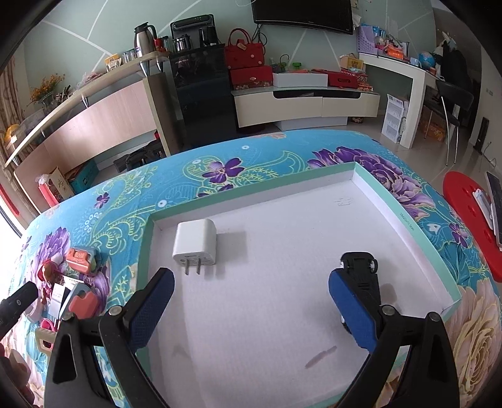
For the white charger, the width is 4 cm.
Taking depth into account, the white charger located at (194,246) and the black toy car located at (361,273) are 15 cm apart.
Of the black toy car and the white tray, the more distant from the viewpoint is the white tray.
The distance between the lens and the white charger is 18 cm.
